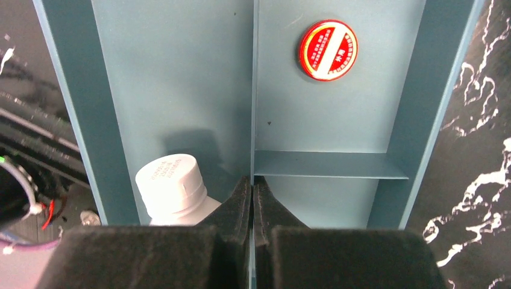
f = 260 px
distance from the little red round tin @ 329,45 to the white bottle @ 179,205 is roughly 10 centimeters
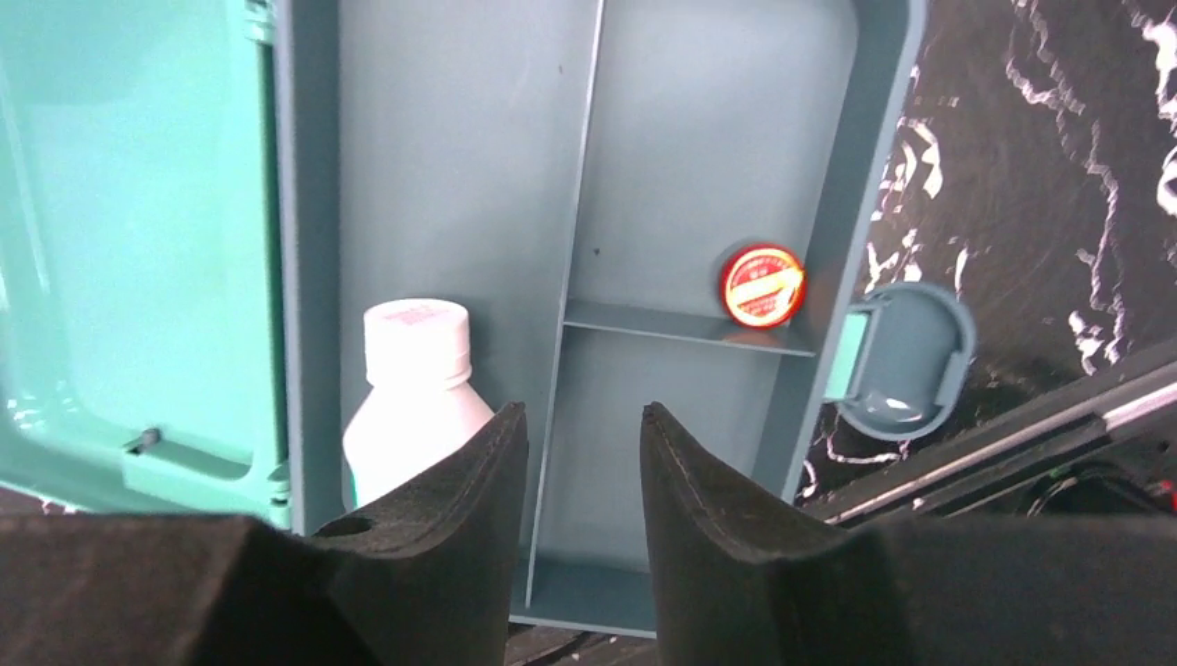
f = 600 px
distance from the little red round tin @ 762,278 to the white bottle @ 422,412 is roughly 11 centimeters
